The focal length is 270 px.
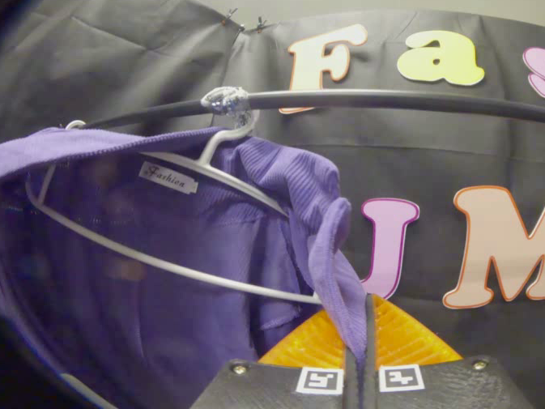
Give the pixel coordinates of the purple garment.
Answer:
(192,247)

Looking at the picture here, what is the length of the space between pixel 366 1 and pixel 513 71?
0.712 metres

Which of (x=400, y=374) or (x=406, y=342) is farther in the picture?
(x=406, y=342)

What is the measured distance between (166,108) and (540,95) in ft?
2.615

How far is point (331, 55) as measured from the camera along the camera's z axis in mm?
621

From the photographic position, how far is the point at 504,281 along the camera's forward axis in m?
0.339

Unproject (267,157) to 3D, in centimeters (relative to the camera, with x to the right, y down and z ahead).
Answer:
(-0.5, -4.5, 21.8)

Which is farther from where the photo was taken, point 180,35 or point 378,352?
point 180,35

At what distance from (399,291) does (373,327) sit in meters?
0.449

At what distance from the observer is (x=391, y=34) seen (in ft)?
1.840

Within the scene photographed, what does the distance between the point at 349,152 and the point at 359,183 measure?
0.086m

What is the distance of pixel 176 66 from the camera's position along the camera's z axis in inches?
26.11

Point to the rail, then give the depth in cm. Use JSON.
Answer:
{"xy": [404, 103], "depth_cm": 17.6}

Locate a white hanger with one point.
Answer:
[196, 165]

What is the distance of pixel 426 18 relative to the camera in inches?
20.38

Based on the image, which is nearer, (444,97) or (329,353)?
(329,353)

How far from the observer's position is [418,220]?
0.453 metres

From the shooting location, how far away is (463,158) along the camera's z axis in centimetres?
41.2

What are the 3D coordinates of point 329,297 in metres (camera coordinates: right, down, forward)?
(0.023, 0.048, 0.109)

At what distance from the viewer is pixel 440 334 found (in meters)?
0.400
